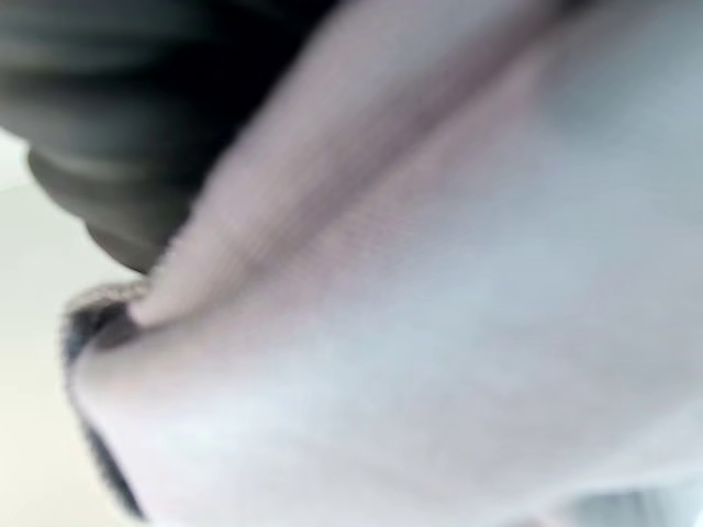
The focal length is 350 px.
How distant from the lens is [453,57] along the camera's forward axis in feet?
0.135

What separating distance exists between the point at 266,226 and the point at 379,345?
0.074 feet

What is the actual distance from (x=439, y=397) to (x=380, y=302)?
1.5 cm

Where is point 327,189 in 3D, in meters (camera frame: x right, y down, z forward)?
(-0.001, -0.012, 0.046)

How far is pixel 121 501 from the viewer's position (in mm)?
65

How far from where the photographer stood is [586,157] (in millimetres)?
36

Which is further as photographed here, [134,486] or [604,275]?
[134,486]

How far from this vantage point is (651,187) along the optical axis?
0.118 feet

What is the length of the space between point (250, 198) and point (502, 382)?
41 millimetres

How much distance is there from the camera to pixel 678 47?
1.30 inches

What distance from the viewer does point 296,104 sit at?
46mm

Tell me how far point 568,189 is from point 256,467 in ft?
0.184

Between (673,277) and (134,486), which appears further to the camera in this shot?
(134,486)

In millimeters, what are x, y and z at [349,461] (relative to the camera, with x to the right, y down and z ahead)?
(2, 27, 51)

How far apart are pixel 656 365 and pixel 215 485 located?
0.064 metres

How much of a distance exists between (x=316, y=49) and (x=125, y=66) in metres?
0.029

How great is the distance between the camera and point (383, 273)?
0.043m

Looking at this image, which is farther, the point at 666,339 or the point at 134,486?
the point at 134,486

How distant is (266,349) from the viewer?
0.156 ft

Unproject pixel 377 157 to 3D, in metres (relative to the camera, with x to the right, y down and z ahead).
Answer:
(0.005, -0.016, 0.044)

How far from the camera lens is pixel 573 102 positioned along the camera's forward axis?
1.42 inches
